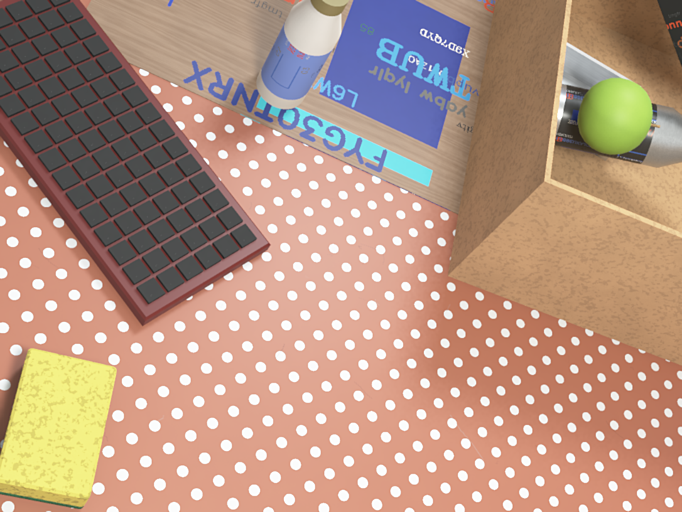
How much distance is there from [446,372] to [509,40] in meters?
0.338

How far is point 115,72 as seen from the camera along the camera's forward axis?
91.9cm

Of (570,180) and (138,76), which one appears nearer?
(138,76)

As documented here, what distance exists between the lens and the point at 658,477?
37.54 inches

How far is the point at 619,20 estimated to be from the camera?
3.859 feet

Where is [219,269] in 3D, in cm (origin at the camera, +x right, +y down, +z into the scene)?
(-9.7, 1.1, 87.4)

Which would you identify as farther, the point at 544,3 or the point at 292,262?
the point at 544,3

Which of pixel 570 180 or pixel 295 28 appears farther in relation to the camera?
pixel 570 180

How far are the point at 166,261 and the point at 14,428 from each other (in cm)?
18.2

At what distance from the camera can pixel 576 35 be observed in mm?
1165

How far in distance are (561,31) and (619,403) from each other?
1.090 ft

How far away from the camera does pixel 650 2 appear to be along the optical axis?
1.147 m

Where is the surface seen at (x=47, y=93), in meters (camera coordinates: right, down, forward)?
(-0.239, -0.132, 0.886)

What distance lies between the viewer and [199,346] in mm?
854

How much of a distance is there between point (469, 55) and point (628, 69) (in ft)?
0.635

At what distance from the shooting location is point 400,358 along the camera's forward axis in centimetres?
91.4

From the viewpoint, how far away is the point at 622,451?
0.952 metres
